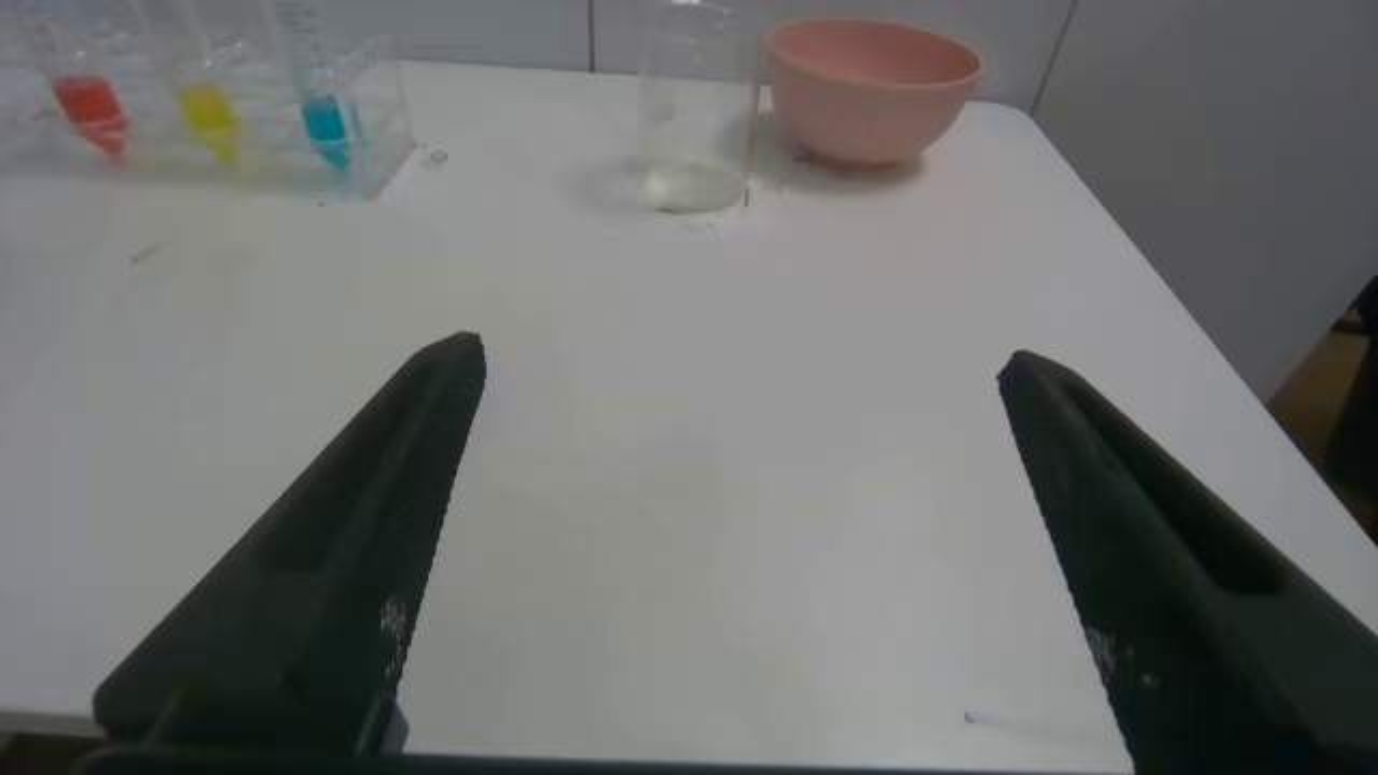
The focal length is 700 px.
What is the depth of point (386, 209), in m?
0.43
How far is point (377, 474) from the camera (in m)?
0.09
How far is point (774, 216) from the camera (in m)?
0.45
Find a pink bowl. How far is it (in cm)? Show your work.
Position in the image: (858, 97)
Endpoints: (774, 91), (969, 91)
Apparent size = 969 - 774 = 195 px
Actual size: about 12.5 cm
Distance = focal length * actual size / apparent size = 700 * 12.5 / 195 = 44.9 cm
